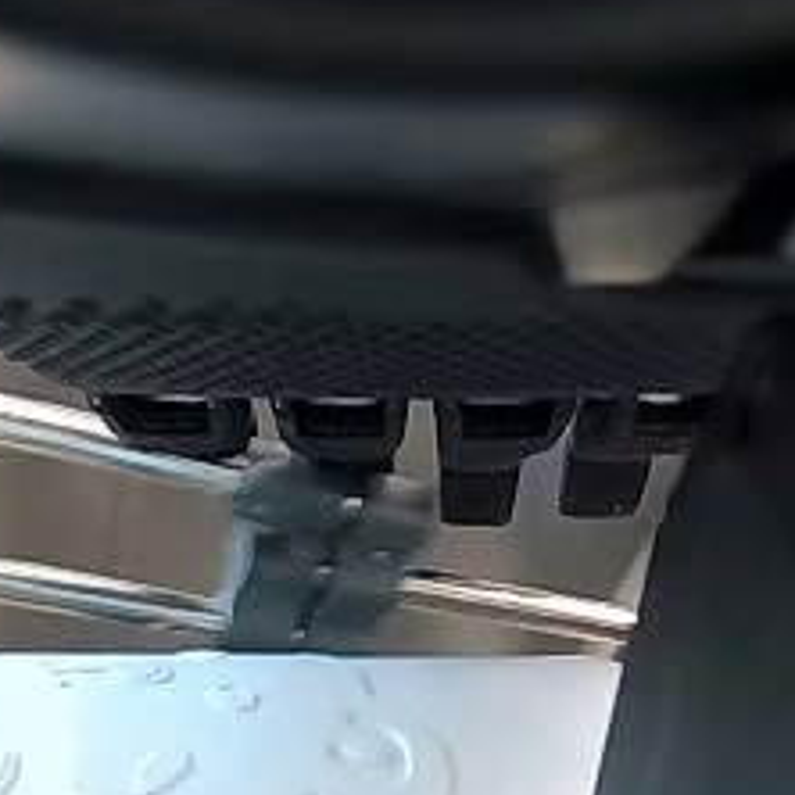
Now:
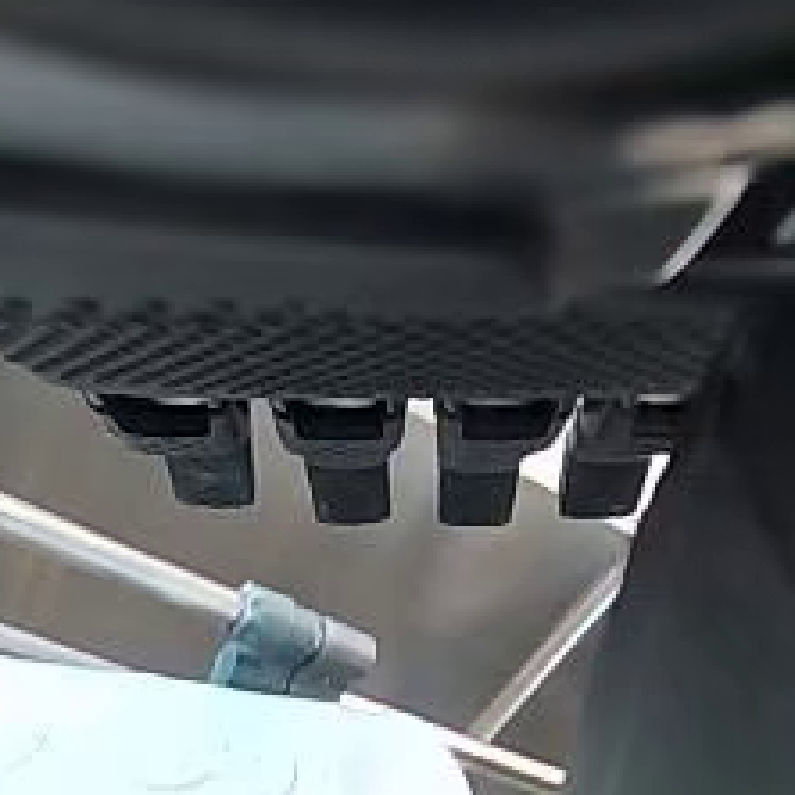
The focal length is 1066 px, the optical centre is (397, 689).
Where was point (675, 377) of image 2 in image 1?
on the gripper
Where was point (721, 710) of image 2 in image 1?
on the gripper
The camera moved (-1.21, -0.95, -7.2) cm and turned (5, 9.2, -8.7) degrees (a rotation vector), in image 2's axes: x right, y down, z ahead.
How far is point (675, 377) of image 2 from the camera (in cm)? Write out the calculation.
Same point in image 1: it moves with the camera, so can't triangulate
Depth ≈ 6.8 cm
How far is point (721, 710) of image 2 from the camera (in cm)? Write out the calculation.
Same point in image 1: it moves with the camera, so can't triangulate
Depth ≈ 5.5 cm
